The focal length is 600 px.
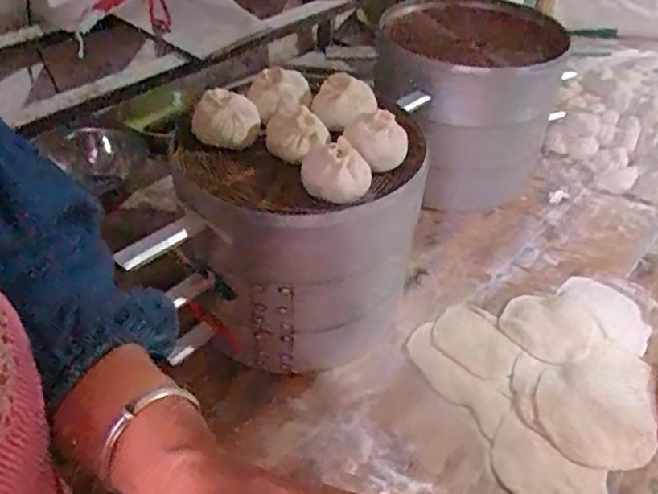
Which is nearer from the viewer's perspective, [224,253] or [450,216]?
[224,253]

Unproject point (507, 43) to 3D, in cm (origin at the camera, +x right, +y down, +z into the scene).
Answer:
(27.2, -31.0, 90.9)

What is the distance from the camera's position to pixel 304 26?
1226mm

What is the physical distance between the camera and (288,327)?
0.645 m

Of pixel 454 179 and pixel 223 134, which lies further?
pixel 454 179

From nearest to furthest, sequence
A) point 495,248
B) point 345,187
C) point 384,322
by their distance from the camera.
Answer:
point 345,187 < point 384,322 < point 495,248

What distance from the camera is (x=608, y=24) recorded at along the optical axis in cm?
161.9

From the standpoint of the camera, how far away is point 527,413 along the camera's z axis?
0.684m

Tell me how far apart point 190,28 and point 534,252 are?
0.668 meters

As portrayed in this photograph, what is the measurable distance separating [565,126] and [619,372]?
1.788 ft

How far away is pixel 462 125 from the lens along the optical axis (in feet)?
2.837

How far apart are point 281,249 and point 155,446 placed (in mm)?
322

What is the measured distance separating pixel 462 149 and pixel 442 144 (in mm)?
30

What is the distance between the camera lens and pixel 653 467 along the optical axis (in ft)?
2.095

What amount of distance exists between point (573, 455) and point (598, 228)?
429mm

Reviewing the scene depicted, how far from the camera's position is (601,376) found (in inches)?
28.19

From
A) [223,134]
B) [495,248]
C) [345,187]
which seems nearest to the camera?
[345,187]

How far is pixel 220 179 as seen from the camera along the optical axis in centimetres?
62.5

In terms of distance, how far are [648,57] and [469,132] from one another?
3.007 feet

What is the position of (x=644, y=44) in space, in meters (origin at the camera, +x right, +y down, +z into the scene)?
(0.811, -0.520, 1.530)

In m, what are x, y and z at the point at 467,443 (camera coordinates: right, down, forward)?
(0.151, 0.214, 0.649)

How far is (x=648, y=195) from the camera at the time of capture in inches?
40.40
